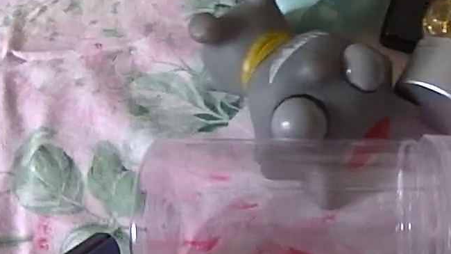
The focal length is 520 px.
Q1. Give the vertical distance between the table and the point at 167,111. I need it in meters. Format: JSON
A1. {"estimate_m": 0.000}

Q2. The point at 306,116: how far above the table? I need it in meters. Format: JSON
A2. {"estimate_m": 0.034}

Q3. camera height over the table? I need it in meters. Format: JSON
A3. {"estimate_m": 0.159}

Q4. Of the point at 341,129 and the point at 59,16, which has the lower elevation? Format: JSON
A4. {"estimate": "point at 59,16"}

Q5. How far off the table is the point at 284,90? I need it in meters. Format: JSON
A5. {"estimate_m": 0.035}

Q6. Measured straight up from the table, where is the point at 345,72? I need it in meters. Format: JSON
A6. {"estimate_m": 0.036}

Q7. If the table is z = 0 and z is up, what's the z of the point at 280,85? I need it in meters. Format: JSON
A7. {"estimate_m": 0.036}

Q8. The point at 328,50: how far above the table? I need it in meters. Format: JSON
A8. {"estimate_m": 0.040}

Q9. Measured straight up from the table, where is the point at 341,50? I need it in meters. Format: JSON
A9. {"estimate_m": 0.038}

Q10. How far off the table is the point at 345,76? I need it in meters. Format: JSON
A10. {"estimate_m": 0.035}

